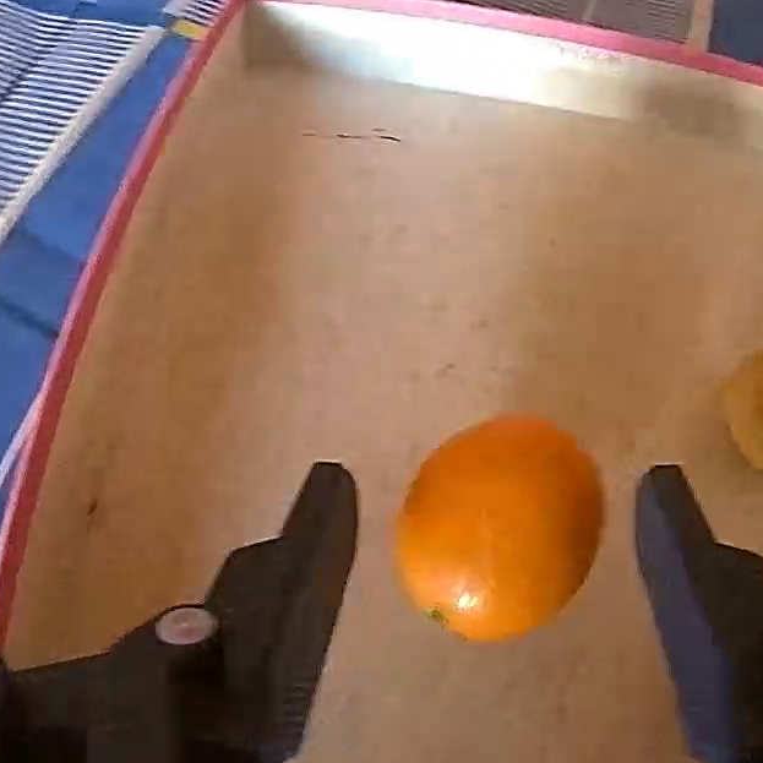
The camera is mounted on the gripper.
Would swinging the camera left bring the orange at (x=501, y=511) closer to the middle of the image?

No.

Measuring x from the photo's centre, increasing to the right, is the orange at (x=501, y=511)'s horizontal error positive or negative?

Positive.

